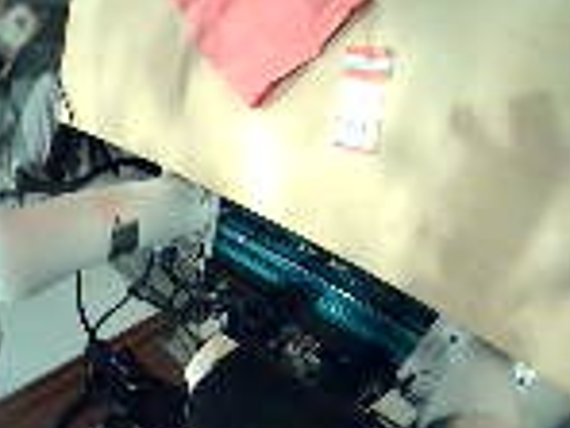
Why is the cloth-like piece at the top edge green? It isn't green; it's pinkish red.
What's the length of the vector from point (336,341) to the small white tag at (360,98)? 306 mm
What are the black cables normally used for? Carrying power or data
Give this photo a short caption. Blurry view of a pale surface above tangled cables
